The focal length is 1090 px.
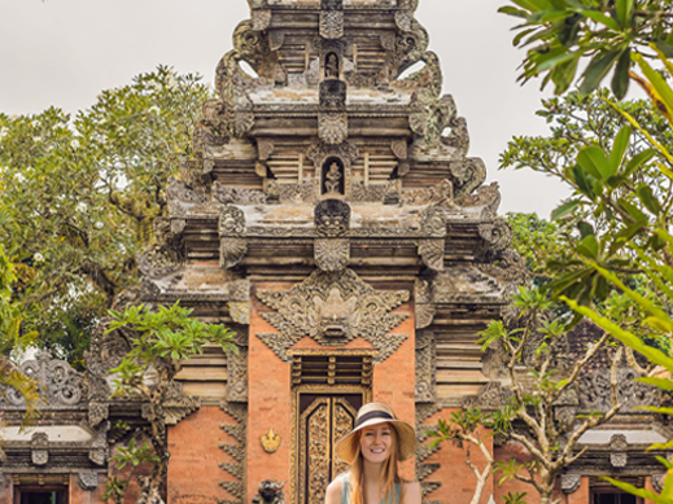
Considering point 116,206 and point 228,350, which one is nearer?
point 228,350

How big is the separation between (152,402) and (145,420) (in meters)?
1.07

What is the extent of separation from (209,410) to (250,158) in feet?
12.5

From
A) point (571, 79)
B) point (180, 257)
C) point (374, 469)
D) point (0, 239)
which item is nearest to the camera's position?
point (571, 79)

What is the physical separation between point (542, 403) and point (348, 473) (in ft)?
32.7

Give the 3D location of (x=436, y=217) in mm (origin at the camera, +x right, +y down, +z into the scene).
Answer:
(1365, -477, 14939)

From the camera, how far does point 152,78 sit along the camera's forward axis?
80.1 feet

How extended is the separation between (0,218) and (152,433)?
603 centimetres

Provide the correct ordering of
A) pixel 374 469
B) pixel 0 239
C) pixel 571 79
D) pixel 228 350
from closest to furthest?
1. pixel 571 79
2. pixel 374 469
3. pixel 228 350
4. pixel 0 239

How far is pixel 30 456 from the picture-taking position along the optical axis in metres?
14.9

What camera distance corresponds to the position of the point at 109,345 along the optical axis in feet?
51.3

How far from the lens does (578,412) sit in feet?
48.7

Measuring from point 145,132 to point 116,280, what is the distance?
10.9 feet

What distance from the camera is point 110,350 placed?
15.6 m

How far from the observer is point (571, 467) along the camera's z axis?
49.2 feet

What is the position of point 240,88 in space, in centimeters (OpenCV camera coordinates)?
(-142, -242, 1630)

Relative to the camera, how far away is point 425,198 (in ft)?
51.8

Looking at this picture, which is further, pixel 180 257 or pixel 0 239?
pixel 0 239

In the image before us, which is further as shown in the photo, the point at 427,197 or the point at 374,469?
the point at 427,197

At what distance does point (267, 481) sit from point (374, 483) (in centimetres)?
1032

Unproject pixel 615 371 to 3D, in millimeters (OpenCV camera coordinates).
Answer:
(3623, 1550, 14123)

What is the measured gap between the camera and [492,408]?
49.4 ft

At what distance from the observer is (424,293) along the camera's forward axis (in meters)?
15.3
